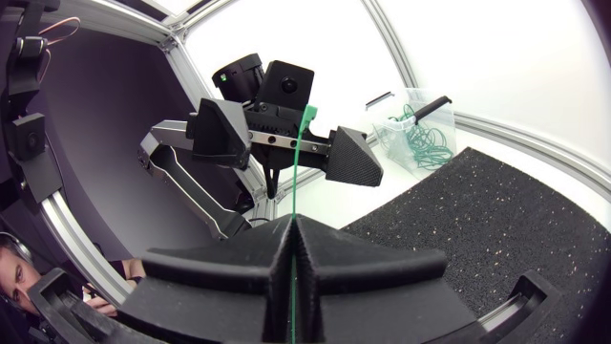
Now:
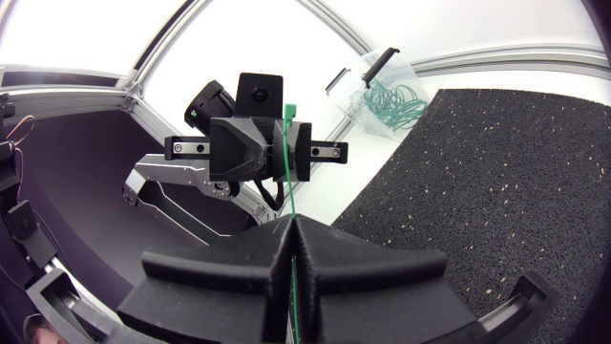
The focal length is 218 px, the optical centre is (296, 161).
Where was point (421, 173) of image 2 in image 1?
[433, 215]
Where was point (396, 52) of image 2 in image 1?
[449, 102]
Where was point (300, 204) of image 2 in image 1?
[300, 202]
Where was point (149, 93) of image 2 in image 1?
[191, 40]
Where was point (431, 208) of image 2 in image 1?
[434, 248]
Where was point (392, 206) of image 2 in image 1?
[400, 235]
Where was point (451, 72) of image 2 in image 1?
[482, 134]
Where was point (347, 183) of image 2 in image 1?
[357, 198]
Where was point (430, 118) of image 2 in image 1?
[453, 169]
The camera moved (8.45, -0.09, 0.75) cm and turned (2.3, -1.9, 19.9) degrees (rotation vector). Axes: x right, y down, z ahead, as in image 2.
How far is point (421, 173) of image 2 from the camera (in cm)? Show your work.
Same point in image 1: (433, 215)
Lens distortion: too large to triangulate
Depth by eye: about 33.9 cm
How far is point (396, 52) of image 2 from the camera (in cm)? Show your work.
Same point in image 1: (449, 102)
Lens distortion: too large to triangulate
Depth by eye: about 37.6 cm
